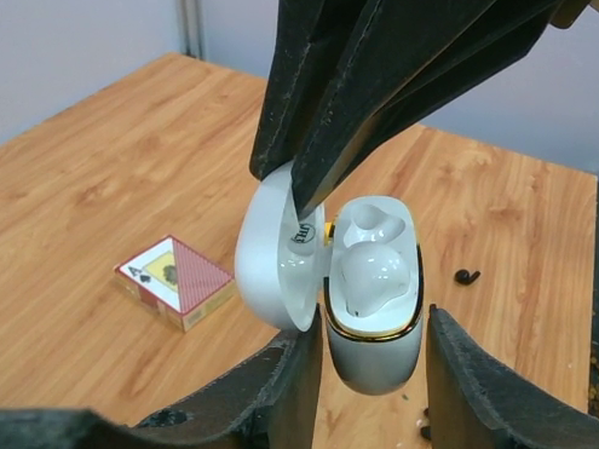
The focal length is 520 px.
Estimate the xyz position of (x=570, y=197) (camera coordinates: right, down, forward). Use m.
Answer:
(0.364, -0.037, 0.661)

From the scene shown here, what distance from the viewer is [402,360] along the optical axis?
0.373ft

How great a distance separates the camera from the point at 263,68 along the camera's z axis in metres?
0.928

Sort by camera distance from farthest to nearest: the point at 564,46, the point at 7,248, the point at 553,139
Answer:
the point at 553,139
the point at 564,46
the point at 7,248

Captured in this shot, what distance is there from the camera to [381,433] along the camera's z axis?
0.404 metres

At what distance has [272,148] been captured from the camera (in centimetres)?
12.6

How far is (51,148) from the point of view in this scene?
2.258ft

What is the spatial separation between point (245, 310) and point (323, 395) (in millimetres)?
116

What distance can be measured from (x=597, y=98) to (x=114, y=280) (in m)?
0.664

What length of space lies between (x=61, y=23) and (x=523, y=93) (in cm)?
62.7

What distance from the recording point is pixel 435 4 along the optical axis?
0.283ft

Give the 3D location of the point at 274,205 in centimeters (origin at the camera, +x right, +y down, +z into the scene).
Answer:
(-0.5, -0.4, 12.1)

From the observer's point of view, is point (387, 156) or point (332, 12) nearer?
point (332, 12)

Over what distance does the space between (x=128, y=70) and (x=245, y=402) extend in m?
0.848

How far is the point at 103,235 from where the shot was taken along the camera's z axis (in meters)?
0.572

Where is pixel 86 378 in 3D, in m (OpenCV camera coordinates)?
(-0.169, 0.124, 0.442)

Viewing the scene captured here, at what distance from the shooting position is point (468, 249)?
57.3 cm

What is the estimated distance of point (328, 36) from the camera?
0.108 metres

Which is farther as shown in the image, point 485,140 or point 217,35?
point 217,35

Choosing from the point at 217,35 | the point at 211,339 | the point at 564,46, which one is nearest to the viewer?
the point at 211,339

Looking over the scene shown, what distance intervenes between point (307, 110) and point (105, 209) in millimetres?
526

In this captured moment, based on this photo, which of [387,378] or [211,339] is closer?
[387,378]

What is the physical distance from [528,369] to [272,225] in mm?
420
